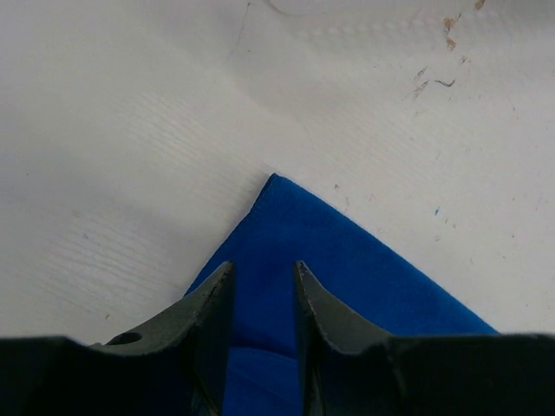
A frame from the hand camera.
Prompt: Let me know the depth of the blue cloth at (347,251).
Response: About 221mm.

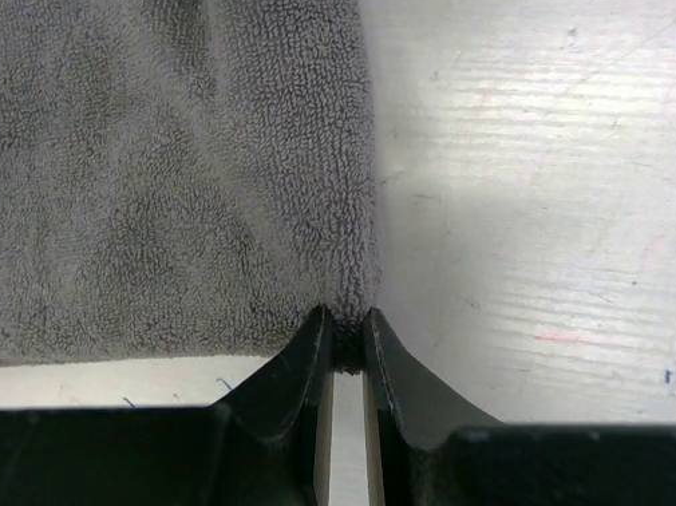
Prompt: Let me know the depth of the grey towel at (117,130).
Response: About 182mm.

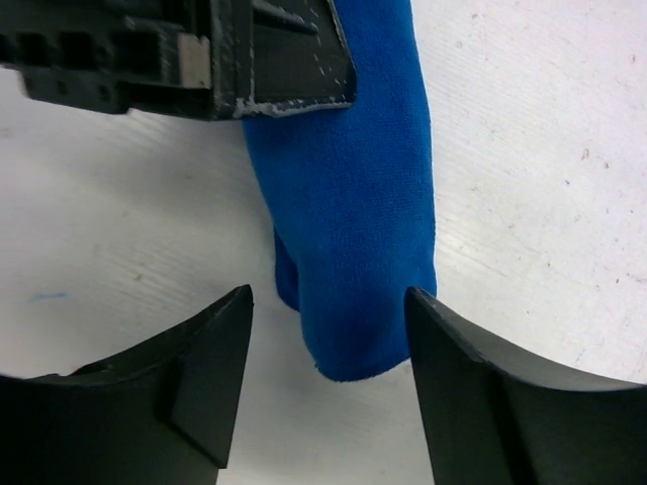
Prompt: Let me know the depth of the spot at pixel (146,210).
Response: About 195mm.

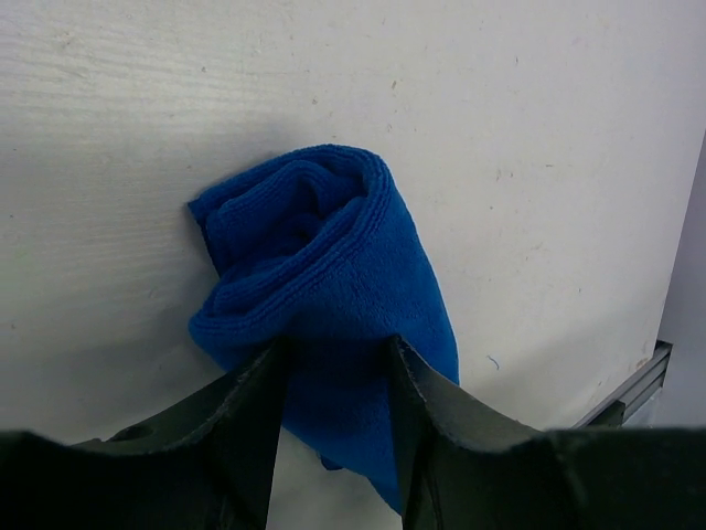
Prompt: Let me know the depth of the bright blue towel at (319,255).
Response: About 131mm.

